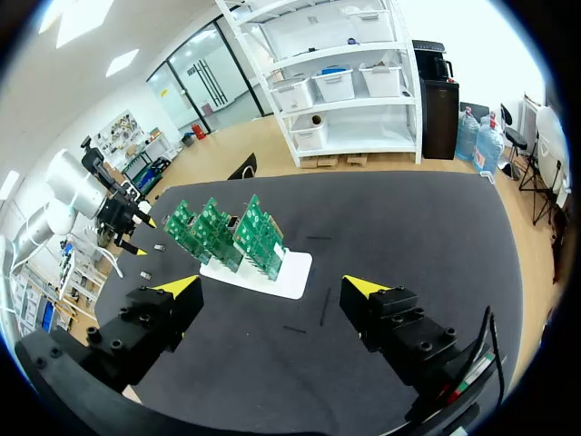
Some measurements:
- Find the distance between the spot at pixel (x=214, y=288) and the camera.
- It's 33.7 cm away.
- At what distance from the camera does the spot at pixel (x=315, y=308) appear?
- About 24.6 cm.
- For this image, is the camera closer to the spot at pixel (x=259, y=331) or not, when compared with the spot at pixel (x=173, y=161)?
- yes
